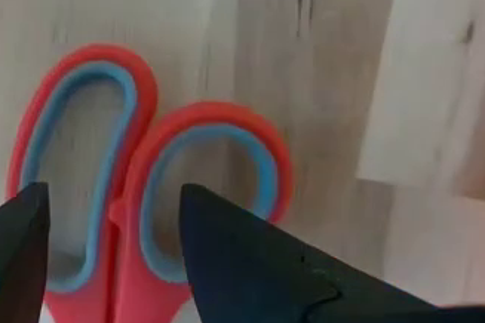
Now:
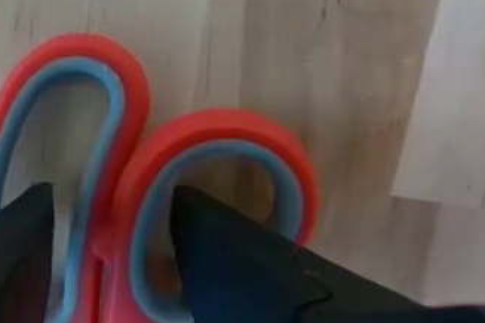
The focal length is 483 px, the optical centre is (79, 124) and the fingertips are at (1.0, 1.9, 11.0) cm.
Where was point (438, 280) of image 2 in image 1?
[397, 255]
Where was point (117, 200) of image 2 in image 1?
[133, 177]
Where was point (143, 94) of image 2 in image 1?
[152, 90]
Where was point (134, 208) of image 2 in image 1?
[147, 182]
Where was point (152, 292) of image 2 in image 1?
[159, 254]
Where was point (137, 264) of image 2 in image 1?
[145, 230]
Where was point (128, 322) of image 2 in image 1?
[138, 279]
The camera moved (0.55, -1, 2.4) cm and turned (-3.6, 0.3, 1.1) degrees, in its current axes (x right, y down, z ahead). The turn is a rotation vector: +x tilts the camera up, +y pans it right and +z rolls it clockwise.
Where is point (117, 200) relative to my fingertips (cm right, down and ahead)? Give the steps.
Match in image 1: (133, 177)
Lens distortion: small
Corrected for the turn = (133, 177) rotated by (3.6, -0.3, -1.1) degrees = (131, 145)
Disparity in y = 145 - 200 = -55 px
Pixels from centre = 145 - 124 = 21 px
Depth = (focal length * move down - pixels from centre * move ahead) / disparity = (483 * (-1) - 21 * 2.4) / (-55) = (-483 - 50.4) / (-55) = -533.4 / (-55) = 9.7 cm
Right of the camera = (x - centre x) * depth / focal length = (117 - 79) * 9.7 / 483 = 0.8 cm
Down from the camera = (y - centre y) * depth / focal length = (200 - 124) * 9.7 / 483 = 1.5 cm
From the fingertips = (right, down, depth) - fingertips = (0.8, 1.5, 9.7) - (1.0, 1.9, 11.0) = (-0.2, -0.4, -1.3) cm
Would the fingertips close on that exact spot? yes
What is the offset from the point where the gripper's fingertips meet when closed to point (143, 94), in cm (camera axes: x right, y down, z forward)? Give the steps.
Match in image 1: (152, 90)
Lens distortion: small
Corrected for the turn = (152, 90) rotated by (3.6, -0.3, -1.1) degrees = (149, 58)
Disparity in y = 58 - 94 = -36 px
Pixels from centre = 58 - 124 = -66 px
Depth = (focal length * move down - pixels from centre * move ahead) / disparity = (483 * (-1) - (-66) * 2.4) / (-36) = (-483 - (-158.4)) / (-36) = -324.6 / (-36) = 9.0 cm
Right of the camera = (x - centre x) * depth / focal length = (143 - 79) * 9.0 / 483 = 1.2 cm
Down from the camera = (y - centre y) * depth / focal length = (94 - 124) * 9.0 / 483 = -0.6 cm
From the fingertips = (right, down, depth) - fingertips = (1.2, -0.6, 9.0) - (1.0, 1.9, 11.0) = (0.2, -2.5, -2.0) cm
Would the fingertips close on that exact spot? no
